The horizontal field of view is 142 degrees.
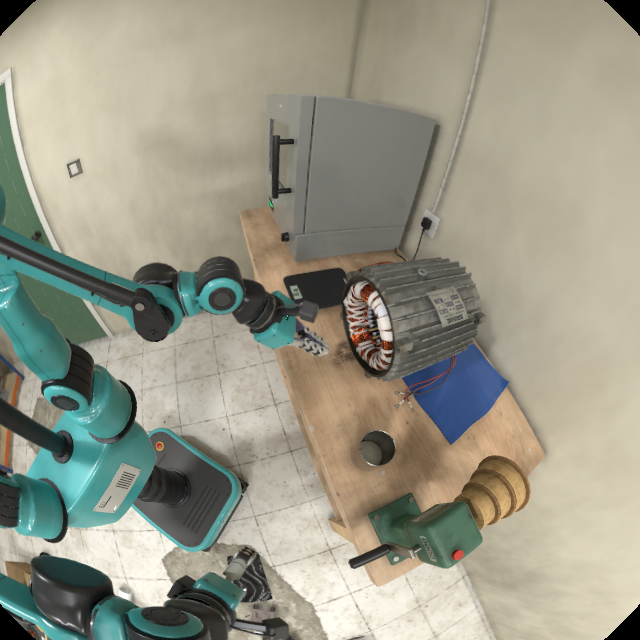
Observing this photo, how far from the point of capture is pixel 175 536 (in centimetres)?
72.0

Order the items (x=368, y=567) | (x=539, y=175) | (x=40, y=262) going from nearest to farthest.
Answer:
(x=40, y=262) < (x=368, y=567) < (x=539, y=175)

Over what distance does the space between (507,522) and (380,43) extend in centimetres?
212.0

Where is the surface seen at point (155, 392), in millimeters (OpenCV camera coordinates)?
(-1064, 469, 1390)

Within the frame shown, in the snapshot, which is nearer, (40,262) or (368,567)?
(40,262)

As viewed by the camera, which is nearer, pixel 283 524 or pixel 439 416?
pixel 439 416

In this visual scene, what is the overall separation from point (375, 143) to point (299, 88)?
739 millimetres

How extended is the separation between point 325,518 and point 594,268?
1.48 meters

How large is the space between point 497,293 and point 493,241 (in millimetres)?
157

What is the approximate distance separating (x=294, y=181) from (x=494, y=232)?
60.9 centimetres

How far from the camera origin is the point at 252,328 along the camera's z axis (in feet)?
1.31

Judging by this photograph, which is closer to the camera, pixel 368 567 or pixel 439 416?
pixel 368 567

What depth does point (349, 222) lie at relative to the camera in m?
0.85

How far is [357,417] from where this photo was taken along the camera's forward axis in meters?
0.58

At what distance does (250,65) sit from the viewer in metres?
0.75

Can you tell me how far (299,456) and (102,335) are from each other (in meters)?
1.77

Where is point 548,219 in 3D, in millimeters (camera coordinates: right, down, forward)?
(571, -251, 429)

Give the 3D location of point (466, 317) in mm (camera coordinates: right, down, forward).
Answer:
(324, -6, 508)

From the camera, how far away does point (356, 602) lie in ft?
2.39

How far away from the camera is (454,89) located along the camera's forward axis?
1.675 feet

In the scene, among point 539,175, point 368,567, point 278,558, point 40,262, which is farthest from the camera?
point 278,558

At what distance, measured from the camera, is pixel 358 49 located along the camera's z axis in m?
0.79

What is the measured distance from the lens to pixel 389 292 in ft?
1.58
